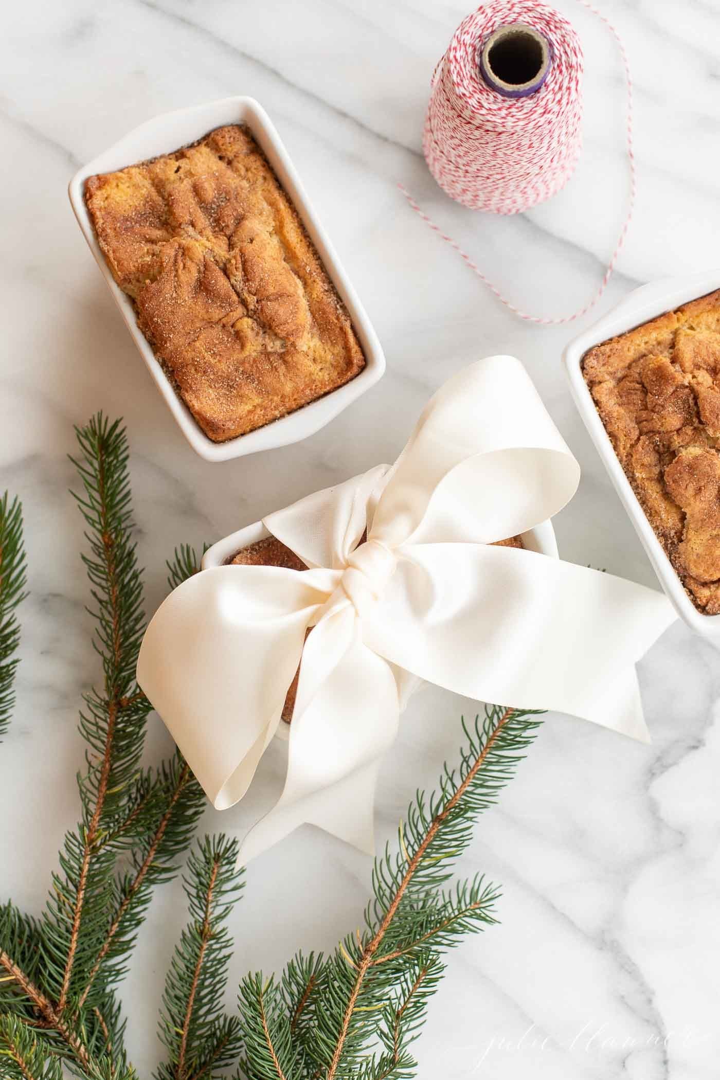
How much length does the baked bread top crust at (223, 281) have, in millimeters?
118 millimeters.
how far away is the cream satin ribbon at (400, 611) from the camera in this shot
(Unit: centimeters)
56.0 centimeters.
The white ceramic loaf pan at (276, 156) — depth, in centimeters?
58.2 centimeters.
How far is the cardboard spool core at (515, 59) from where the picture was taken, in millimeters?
584 millimeters.
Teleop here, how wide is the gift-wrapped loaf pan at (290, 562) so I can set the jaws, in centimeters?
7.7 centimeters.
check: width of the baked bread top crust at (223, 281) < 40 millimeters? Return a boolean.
False
